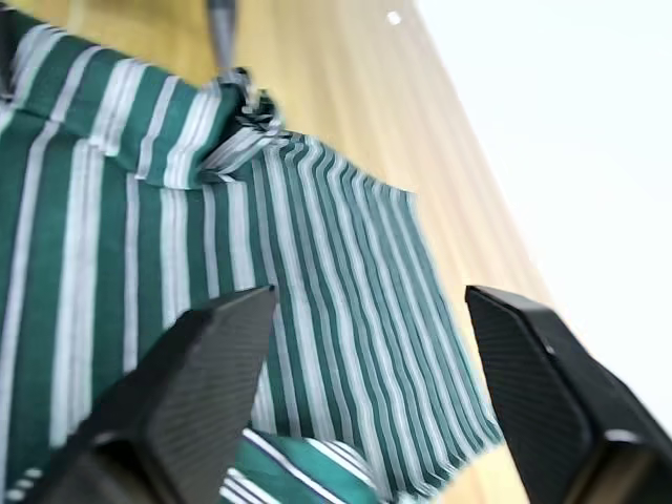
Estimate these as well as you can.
What depth would a depth sensor at the camera report for the cloth located at (158, 211)?

176 millimetres.

I'd like the distance from the camera to point (602, 300).

607 millimetres.

How far is point (455, 462) beyond point (284, 374) as seen from the camera?

69 millimetres.

What distance separates the cloth located at (158, 211) from point (206, 266)?

39 millimetres.

